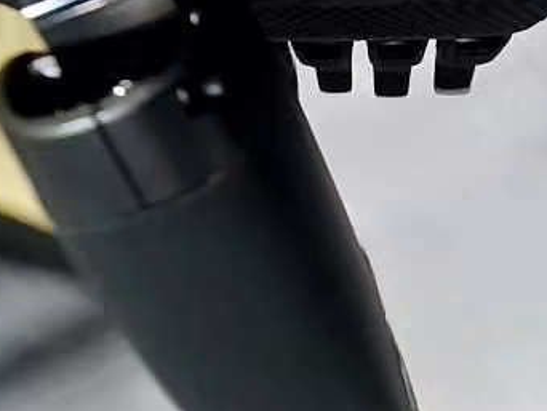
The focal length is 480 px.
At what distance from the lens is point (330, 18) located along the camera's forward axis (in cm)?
7.3

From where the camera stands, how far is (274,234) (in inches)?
2.61

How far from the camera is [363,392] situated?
8.7 centimetres

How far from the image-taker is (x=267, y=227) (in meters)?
0.07

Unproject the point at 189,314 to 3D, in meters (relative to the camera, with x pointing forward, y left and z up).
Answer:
(0.070, 0.011, -0.015)

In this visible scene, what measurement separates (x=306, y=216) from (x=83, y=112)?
3.1 centimetres

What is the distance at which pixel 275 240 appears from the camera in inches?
2.63

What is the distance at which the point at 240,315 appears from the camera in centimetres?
7.1

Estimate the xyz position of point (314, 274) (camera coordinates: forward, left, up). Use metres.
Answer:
(0.073, -0.006, -0.010)

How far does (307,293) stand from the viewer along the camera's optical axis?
7.3 centimetres

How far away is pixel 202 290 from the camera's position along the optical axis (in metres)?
0.07

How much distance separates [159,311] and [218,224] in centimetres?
1.6

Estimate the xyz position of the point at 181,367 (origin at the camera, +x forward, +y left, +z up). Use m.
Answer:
(0.077, 0.013, -0.024)

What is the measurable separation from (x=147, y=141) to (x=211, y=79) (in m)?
0.01

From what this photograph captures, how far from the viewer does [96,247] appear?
65 millimetres

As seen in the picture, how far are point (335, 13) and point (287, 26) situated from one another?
1.2cm

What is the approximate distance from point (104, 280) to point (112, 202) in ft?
0.04

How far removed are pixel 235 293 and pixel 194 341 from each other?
11 millimetres
